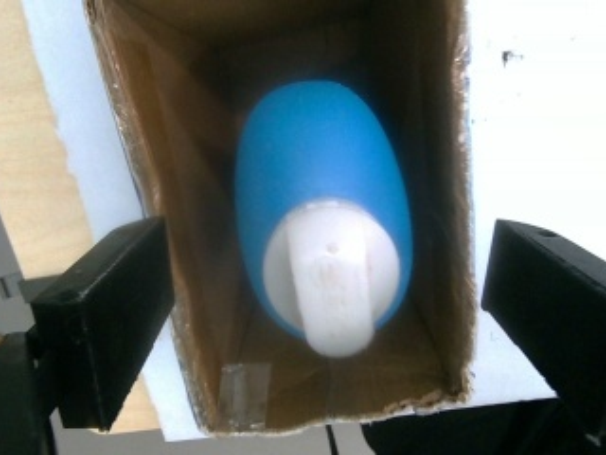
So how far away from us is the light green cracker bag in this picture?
no light green cracker bag in view

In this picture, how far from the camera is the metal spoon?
not in frame

